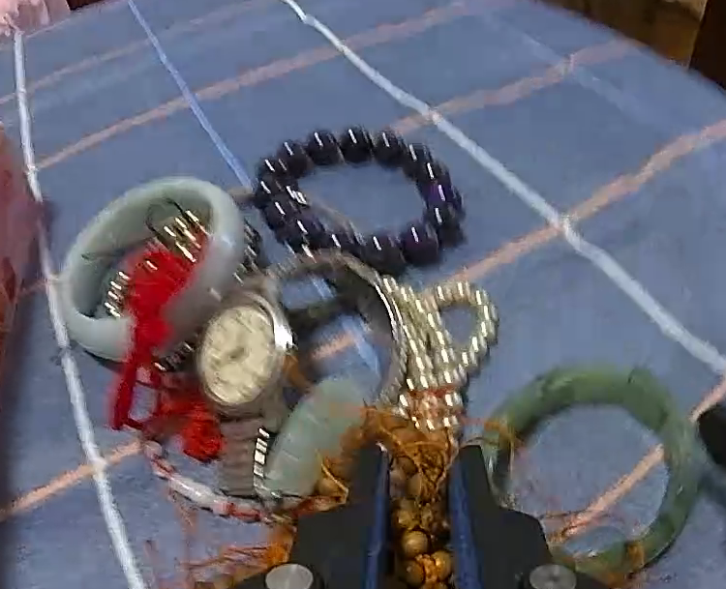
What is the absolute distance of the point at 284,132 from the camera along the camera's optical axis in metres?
0.271

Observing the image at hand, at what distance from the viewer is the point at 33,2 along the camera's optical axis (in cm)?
114.2

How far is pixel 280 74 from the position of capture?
0.306 meters

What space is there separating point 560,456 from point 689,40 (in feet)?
7.036

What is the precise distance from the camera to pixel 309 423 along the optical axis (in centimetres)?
15.8

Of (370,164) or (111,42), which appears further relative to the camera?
(111,42)

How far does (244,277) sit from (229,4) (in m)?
0.277

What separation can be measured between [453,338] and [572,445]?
0.051 m

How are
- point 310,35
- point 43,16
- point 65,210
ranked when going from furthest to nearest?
point 43,16 → point 310,35 → point 65,210

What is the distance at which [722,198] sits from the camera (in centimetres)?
21.7

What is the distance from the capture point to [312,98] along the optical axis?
290mm

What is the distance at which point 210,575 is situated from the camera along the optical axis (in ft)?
0.454

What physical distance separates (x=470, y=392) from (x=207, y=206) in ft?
0.352

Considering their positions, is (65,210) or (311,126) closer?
(65,210)

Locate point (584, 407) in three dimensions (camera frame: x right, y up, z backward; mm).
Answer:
(65, -34, -167)

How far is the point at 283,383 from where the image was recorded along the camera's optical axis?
6.36 inches

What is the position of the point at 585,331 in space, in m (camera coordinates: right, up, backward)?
(0.072, -0.012, -0.186)

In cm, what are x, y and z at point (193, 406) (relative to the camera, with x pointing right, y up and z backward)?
(-5.0, -3.2, -16.7)

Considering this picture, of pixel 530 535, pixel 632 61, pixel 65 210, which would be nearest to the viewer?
pixel 530 535

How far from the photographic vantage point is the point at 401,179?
0.244 m

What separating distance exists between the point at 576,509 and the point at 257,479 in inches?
3.35

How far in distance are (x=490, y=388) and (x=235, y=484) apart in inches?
3.12

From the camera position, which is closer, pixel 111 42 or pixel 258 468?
pixel 258 468
